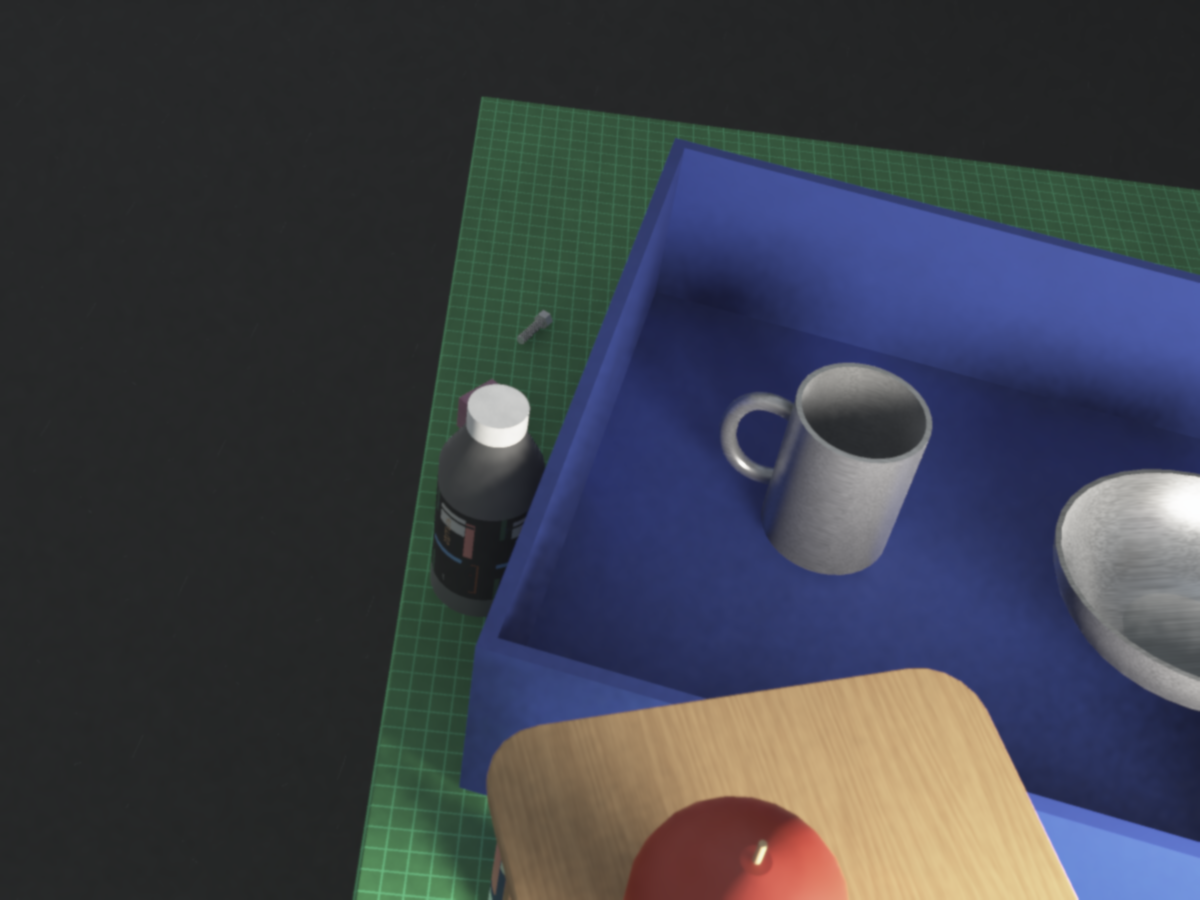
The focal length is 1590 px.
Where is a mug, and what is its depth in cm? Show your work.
Position in the image: (826, 484)
Edges: (763, 502), (930, 416)
Apparent span = sqrt((930 - 763)^2 + (502 - 416)^2) = 188 px
Real span: about 10.7 cm
Depth = focal length * real span / apparent span = 1590 * 10.7 / 188 = 90.5 cm
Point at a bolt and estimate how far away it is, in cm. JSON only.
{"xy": [535, 326], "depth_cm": 100.5}
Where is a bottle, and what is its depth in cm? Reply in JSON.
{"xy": [483, 498], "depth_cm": 78.6}
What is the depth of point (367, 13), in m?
2.70
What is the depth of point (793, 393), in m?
1.00
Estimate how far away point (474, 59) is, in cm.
264.7
